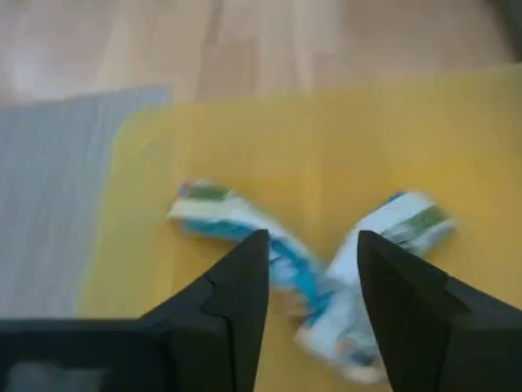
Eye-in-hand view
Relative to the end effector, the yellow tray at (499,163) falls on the right.
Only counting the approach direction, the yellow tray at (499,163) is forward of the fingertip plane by 111 mm.
